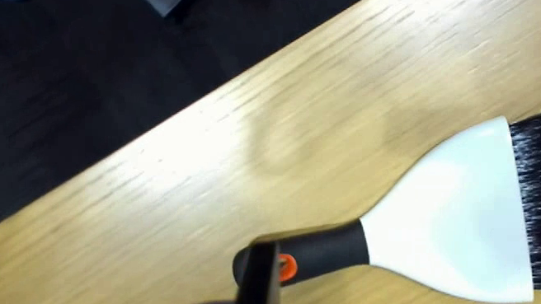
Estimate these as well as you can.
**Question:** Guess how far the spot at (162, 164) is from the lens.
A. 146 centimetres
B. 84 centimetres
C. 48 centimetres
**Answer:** C

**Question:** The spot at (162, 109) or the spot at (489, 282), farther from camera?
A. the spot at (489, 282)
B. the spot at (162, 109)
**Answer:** B

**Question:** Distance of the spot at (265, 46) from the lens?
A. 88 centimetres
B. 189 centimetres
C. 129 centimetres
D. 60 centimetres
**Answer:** C

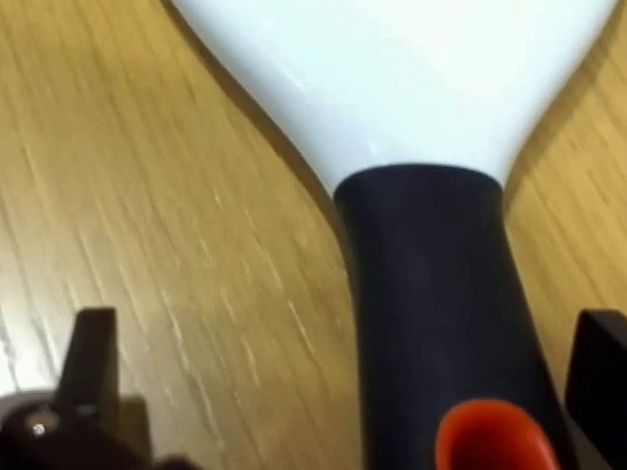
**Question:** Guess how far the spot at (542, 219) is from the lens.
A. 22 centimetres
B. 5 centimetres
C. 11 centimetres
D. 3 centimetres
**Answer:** A

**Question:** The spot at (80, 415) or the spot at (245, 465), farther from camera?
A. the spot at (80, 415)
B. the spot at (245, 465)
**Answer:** B

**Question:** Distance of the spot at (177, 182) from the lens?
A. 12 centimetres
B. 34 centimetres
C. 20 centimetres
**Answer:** C

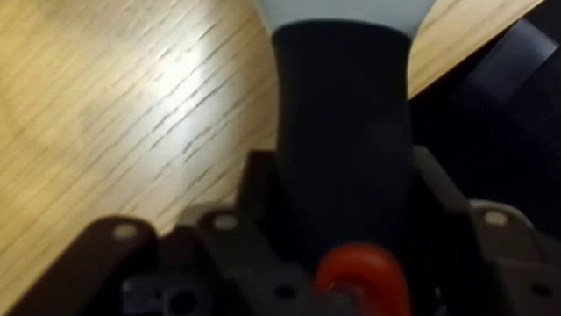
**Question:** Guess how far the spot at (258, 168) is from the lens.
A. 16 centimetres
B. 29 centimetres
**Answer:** A

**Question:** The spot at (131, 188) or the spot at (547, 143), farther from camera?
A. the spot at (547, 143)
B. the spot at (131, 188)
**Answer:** A

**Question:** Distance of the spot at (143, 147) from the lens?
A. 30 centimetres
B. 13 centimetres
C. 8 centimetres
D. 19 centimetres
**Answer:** A

